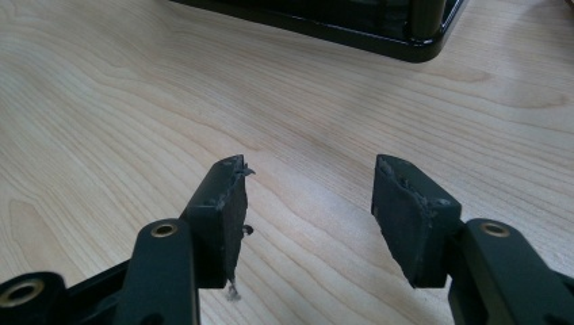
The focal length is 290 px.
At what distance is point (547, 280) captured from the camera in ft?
0.18

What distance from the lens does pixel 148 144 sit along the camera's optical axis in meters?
0.20

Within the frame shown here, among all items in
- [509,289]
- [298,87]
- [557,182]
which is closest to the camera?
[509,289]

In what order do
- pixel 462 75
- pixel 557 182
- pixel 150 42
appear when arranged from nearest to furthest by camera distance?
1. pixel 557 182
2. pixel 462 75
3. pixel 150 42

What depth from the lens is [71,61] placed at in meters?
0.27

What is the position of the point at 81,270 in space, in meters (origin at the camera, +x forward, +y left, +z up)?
(0.174, 0.122, -0.064)

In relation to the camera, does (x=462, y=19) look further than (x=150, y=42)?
No

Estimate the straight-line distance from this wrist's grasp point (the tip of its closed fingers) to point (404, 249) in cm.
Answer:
4.2

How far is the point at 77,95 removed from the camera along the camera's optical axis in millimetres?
244

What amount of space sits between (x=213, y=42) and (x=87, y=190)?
0.14 meters

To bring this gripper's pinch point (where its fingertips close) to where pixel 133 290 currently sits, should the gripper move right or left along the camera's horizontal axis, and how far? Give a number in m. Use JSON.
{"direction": "left", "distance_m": 0.037}

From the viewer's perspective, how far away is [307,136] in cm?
16.6

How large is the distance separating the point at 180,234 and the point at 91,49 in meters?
0.28

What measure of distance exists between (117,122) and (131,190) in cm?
6.2

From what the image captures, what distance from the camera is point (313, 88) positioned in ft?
0.58

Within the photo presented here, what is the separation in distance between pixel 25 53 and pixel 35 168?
0.513 feet

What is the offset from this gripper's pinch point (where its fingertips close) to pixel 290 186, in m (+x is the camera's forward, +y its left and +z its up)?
(0.045, 0.006, -0.004)

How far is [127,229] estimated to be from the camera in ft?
0.58

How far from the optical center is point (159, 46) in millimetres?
239

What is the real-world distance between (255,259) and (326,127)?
80mm

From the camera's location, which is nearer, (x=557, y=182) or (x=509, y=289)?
(x=509, y=289)

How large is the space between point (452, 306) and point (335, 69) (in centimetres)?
14.3

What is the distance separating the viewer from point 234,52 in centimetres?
21.1

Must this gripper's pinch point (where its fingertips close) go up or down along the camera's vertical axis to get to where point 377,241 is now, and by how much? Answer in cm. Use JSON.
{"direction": "down", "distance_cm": 2.8}

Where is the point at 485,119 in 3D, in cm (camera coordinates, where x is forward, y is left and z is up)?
(14.2, -9.7, 2.1)

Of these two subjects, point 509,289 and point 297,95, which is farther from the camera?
point 297,95

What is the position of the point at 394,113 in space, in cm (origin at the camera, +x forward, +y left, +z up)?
(15.7, -5.8, 2.7)
